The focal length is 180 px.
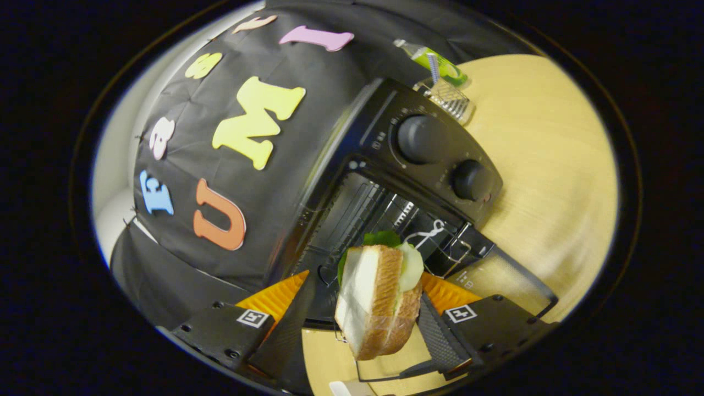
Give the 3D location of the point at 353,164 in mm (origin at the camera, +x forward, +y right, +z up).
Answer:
(102, -2, 27)

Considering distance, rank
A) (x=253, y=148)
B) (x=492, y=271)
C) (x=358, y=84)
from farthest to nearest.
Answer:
(x=253, y=148) > (x=358, y=84) > (x=492, y=271)

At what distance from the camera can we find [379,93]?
85 millimetres

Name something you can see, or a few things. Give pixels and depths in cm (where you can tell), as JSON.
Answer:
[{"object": "small wire basket", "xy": [448, 99]}, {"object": "light wooden table", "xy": [550, 164]}, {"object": "black toaster oven", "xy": [385, 164], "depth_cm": 10.2}, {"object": "green bottle", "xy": [435, 61]}]

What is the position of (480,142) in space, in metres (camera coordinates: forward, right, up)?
(0.206, 0.183, 0.105)

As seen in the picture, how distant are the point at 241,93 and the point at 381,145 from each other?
0.76m

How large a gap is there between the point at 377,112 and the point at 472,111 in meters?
0.28

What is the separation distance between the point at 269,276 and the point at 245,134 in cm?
63.8

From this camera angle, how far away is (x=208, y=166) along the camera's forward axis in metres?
0.55

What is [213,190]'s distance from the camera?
57.7cm

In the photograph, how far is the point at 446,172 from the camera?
112 millimetres

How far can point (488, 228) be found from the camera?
152 millimetres

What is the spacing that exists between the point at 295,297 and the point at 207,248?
912 mm

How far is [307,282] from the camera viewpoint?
0.12m

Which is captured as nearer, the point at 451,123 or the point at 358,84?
the point at 451,123

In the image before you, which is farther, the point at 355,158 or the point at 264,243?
the point at 264,243

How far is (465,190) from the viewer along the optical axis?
0.11 meters

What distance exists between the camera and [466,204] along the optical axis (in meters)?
0.13
